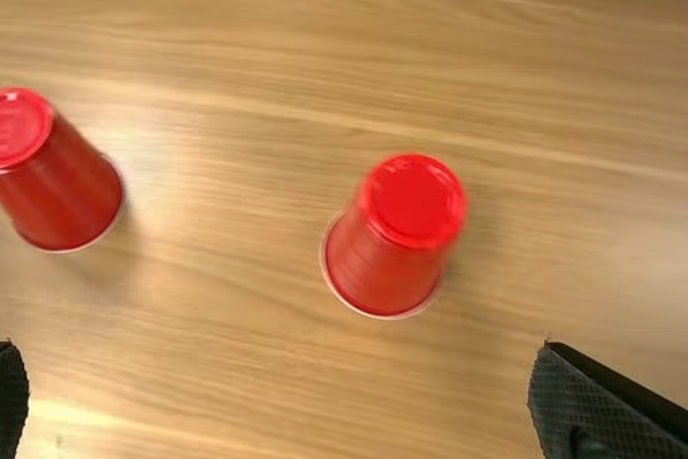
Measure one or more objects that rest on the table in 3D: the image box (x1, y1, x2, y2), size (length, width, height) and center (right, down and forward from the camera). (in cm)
red plastic cup: [321, 154, 466, 318], [7.7, 7.5, 11.5], [2.7, 1.2, 36.8] cm

